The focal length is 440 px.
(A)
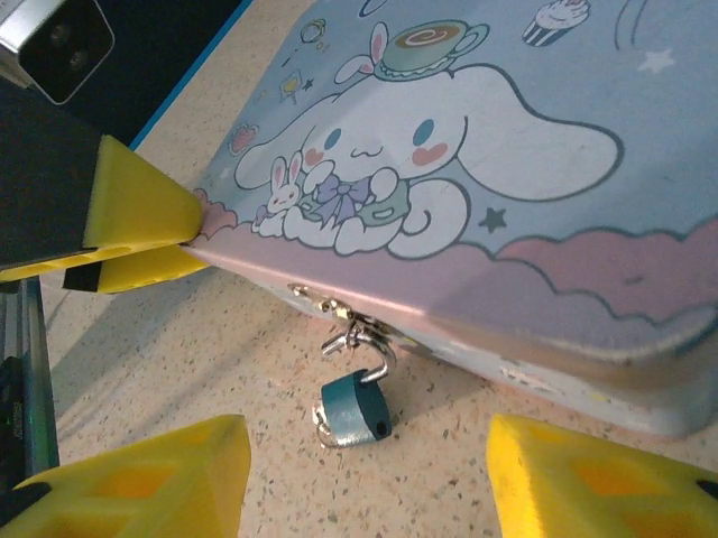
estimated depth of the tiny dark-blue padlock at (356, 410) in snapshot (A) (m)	0.148
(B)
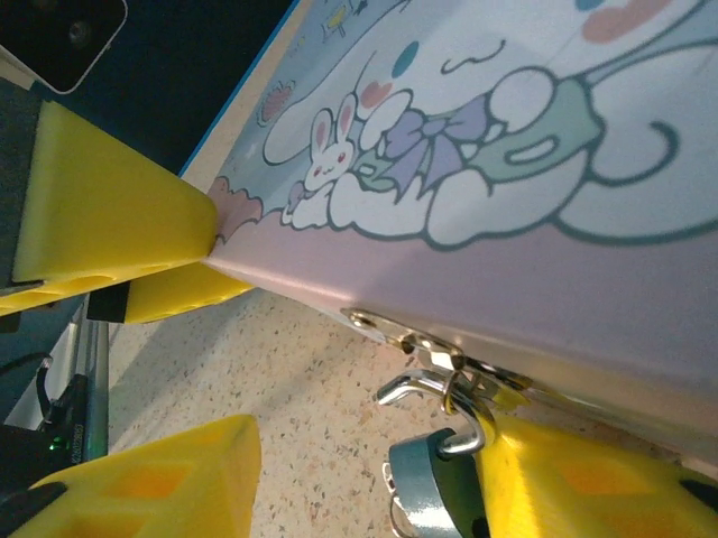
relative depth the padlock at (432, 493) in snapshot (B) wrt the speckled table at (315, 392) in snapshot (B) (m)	-0.080
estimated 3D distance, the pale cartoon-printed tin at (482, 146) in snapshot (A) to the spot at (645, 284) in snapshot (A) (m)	0.046
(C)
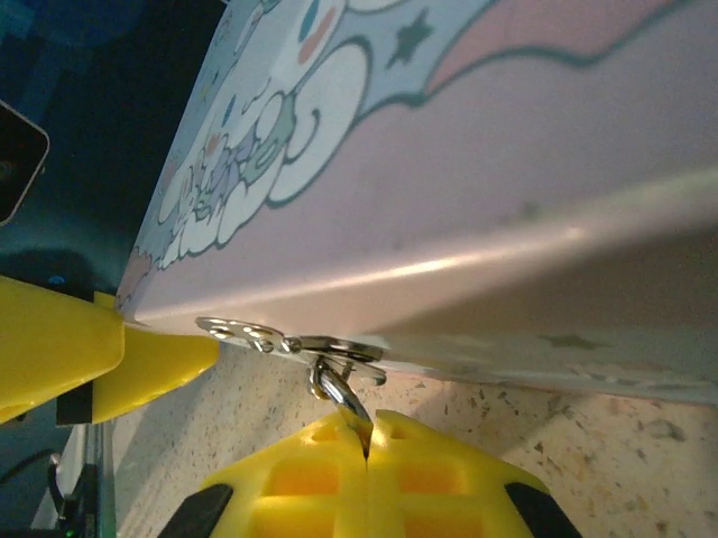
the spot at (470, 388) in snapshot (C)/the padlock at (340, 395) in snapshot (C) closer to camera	padlock at (340, 395) in snapshot (C)
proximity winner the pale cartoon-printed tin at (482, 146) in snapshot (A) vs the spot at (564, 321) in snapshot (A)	spot at (564, 321) in snapshot (A)
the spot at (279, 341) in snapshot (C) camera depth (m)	0.088
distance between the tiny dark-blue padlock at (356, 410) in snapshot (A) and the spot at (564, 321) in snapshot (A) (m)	0.094
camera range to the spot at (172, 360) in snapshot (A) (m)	0.268
